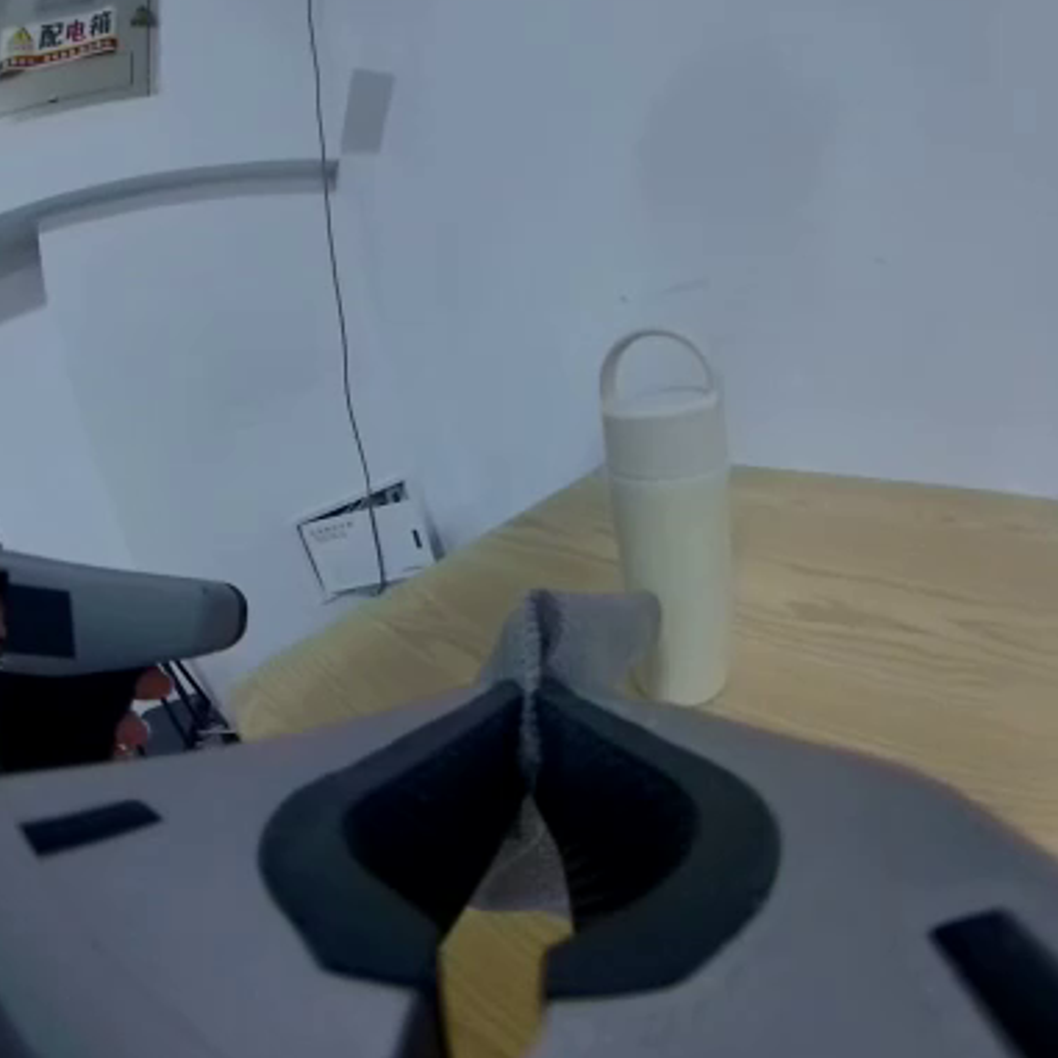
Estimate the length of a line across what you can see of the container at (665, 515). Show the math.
Actual size ≈ 5.4 cm
Opposite edges: (615, 519), (729, 513)
Size in the image = √((729 − 615)² + (519 − 513)²) = 114 px
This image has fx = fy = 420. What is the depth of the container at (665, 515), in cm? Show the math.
Depth = focal length × actual size ÷ size in the image = 420 × 5.4 ÷ 114 = 19.9 cm
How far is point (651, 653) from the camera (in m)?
0.220
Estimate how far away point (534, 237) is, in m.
0.638
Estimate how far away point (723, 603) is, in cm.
20.5
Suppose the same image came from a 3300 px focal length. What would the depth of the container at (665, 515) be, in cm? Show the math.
Depth = focal length × actual size ÷ size in the image = 3300 × 5.4 ÷ 114 = 156.3 cm
